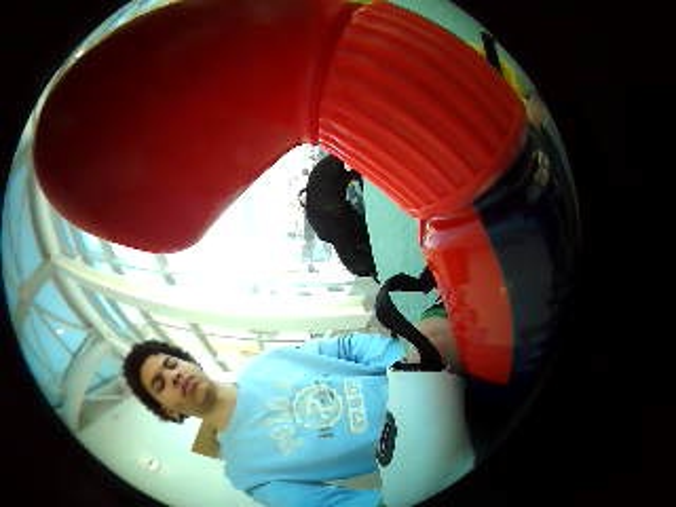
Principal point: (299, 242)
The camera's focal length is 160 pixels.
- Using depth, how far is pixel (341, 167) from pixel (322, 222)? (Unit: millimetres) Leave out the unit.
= 262
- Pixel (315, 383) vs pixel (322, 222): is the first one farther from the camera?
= No
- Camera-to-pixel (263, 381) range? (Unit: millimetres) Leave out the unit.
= 368
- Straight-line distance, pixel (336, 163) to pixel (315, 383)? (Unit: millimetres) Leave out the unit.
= 810
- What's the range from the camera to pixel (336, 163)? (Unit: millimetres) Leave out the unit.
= 683
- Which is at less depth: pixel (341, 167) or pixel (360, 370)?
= pixel (360, 370)
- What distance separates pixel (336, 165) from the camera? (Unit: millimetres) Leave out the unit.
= 682
